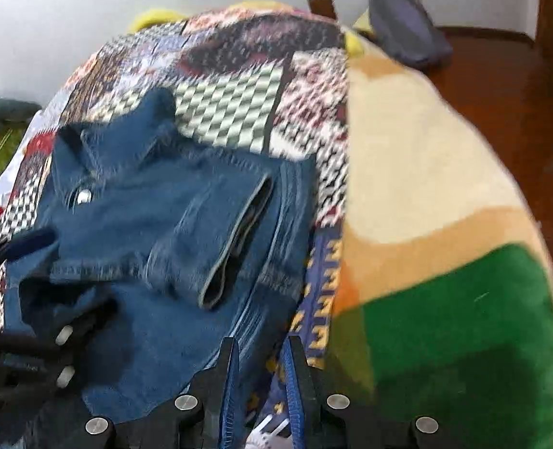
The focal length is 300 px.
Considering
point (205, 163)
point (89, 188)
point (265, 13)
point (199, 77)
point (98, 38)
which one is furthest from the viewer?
point (98, 38)

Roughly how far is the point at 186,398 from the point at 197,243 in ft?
0.35

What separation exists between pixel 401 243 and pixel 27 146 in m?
0.84

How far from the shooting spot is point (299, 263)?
18.2 cm

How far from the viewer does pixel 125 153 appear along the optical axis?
11.23 inches

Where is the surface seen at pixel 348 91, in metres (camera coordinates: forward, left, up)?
(0.254, -0.067, 0.127)

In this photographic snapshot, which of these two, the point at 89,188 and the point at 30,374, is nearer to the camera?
the point at 30,374

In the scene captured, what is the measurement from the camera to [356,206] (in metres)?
0.19

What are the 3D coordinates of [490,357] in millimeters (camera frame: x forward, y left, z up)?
(106, -106, -59)

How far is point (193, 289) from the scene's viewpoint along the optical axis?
0.498 ft

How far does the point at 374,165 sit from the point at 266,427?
0.18 metres

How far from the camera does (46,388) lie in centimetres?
10.8

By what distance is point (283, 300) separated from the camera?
17.0 cm

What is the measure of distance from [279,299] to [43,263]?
0.21 m

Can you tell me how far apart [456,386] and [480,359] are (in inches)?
0.71

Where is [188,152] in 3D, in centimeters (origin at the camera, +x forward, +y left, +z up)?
(27.2, 8.3, 7.1)

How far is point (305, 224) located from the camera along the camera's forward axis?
19.4 cm

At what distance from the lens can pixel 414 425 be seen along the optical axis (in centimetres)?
5.8

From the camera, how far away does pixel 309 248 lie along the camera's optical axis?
0.625 feet

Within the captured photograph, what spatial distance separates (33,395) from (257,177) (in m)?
0.20

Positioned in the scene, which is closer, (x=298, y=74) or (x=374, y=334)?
(x=374, y=334)

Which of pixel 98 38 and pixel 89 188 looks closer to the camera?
pixel 89 188

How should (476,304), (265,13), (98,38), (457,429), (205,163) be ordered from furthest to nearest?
1. (98,38)
2. (265,13)
3. (205,163)
4. (476,304)
5. (457,429)
